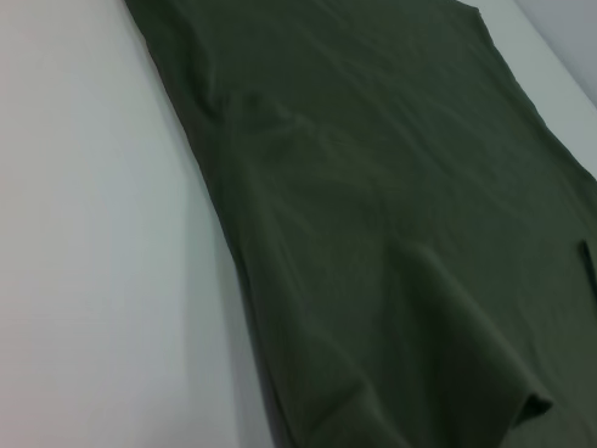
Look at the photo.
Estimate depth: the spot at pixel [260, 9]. ~44.9 centimetres
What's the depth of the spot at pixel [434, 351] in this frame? ~29.4 centimetres
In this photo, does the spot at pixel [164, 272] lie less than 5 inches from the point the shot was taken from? no
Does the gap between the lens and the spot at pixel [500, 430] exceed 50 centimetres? no
